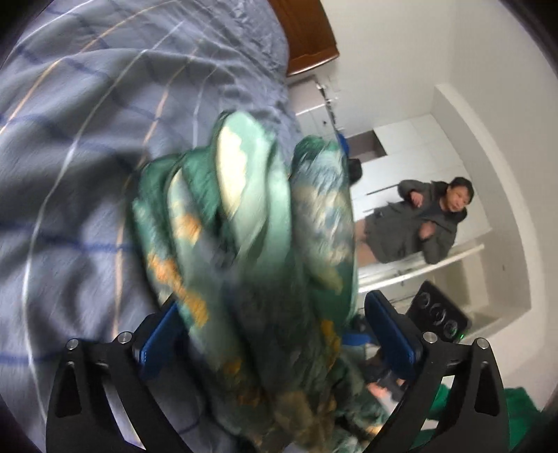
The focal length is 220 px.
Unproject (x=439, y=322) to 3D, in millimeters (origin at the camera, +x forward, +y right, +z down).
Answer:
(167, 172, 98)

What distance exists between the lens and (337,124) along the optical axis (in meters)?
2.348

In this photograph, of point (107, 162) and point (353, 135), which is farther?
point (353, 135)

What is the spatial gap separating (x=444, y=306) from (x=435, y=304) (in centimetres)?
1.3

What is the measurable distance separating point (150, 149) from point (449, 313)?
0.303m

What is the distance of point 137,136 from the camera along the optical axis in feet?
0.359

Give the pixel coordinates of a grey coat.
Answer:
(418, 223)

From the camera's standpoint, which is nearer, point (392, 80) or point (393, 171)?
point (392, 80)

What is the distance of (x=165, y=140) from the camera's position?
0.139 meters

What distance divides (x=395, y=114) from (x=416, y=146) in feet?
1.651

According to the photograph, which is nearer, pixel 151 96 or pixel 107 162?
pixel 107 162

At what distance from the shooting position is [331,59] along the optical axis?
1.380m

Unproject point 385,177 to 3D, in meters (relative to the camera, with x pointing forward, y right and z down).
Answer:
(2.360, 1.300, -0.643)

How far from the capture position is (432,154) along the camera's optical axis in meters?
2.154

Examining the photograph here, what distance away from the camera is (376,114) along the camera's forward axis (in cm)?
223.2

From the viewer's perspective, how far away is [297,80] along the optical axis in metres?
1.691

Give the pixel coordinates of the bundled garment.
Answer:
[251,216]

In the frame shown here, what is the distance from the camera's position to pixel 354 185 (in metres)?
2.486

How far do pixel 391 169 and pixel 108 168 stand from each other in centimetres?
279.7
